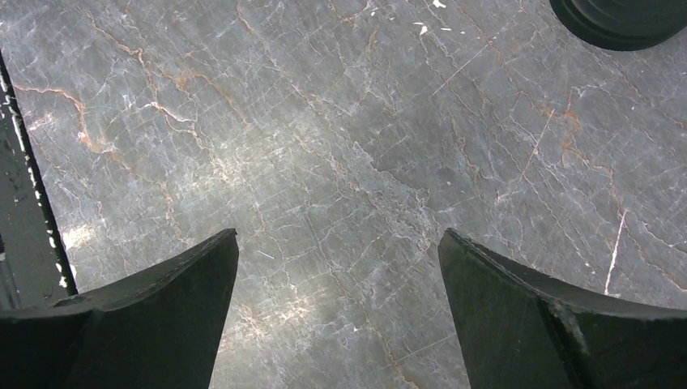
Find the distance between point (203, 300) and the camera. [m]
0.111m
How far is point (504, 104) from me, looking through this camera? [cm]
26.5cm
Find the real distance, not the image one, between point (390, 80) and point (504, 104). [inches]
3.5in
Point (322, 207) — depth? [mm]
267mm
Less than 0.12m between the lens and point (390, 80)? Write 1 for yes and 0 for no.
0
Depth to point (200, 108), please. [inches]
11.0in
